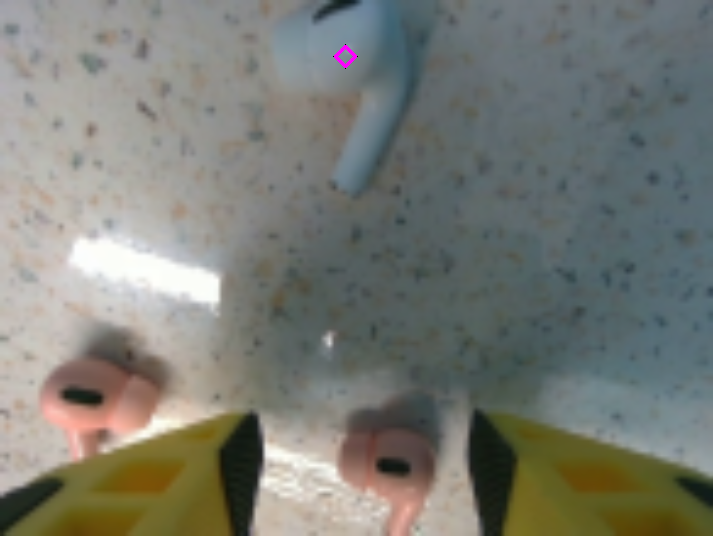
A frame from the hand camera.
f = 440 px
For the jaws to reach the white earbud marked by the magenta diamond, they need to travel 0.1 inches left, 2.8 inches up and 0.1 inches forward.
